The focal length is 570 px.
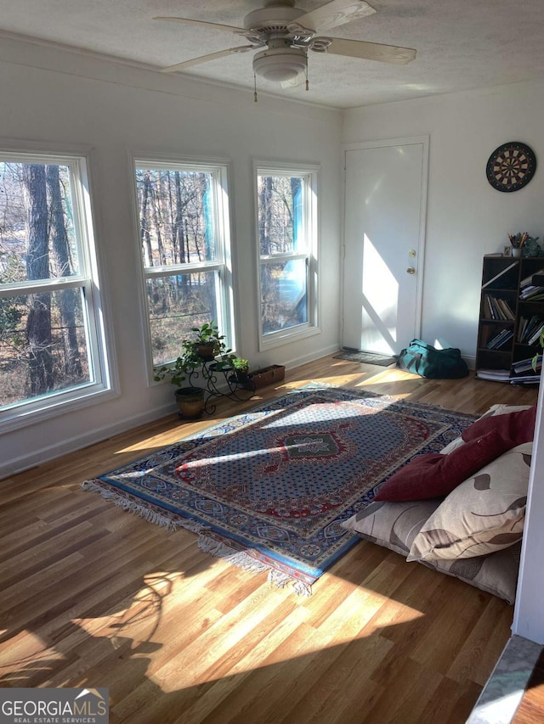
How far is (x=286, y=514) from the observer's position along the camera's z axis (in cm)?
294

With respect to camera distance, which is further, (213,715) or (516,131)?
(516,131)

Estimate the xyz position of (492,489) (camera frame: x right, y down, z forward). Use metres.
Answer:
(0.86, 0.50, 2.21)

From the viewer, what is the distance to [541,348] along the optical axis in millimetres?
4766

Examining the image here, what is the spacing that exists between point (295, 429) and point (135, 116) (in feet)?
8.06

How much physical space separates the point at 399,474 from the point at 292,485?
0.70m

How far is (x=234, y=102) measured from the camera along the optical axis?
461cm

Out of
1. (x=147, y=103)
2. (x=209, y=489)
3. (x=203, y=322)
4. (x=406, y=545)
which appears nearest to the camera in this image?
(x=406, y=545)

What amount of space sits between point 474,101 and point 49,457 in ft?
14.8

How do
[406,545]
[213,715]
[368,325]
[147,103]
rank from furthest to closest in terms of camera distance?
[368,325]
[147,103]
[406,545]
[213,715]

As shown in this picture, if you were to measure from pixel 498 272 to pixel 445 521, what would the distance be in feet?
11.1

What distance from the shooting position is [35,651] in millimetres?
2088

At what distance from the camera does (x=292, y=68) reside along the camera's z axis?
281cm

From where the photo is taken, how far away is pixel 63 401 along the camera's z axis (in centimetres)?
377

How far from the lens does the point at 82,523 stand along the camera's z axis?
2955mm

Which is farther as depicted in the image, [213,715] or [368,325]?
[368,325]

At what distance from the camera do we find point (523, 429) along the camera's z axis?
7.94 feet

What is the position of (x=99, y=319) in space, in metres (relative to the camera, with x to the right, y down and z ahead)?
(-1.19, -0.29, 3.92)

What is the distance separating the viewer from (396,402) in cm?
458

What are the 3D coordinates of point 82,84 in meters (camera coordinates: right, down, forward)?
(-1.19, -1.75, 3.57)

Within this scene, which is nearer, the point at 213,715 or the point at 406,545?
the point at 213,715

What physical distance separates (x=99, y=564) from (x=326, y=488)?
1.27 m

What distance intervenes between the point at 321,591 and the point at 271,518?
60 cm
